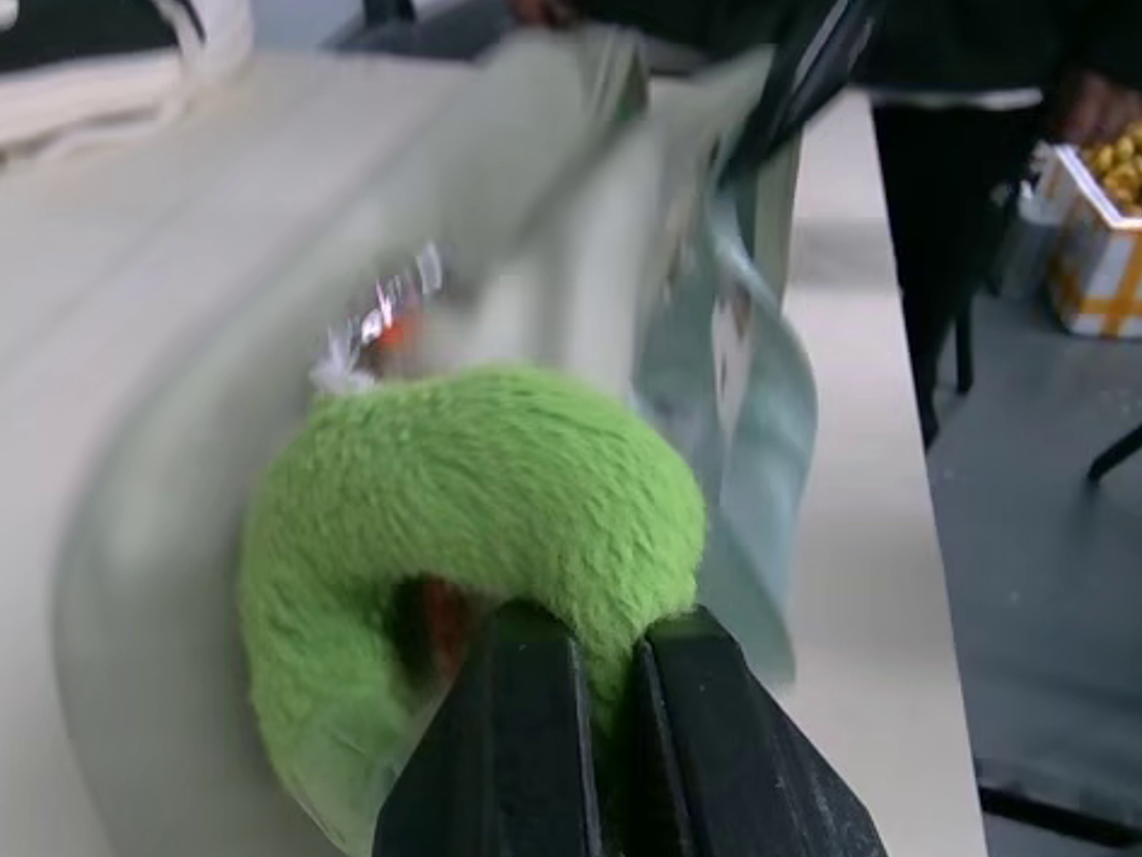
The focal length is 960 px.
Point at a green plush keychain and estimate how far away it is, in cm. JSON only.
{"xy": [508, 484], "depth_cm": 8.7}
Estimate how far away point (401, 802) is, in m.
0.07
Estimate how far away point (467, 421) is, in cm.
9.1
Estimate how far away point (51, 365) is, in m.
0.39
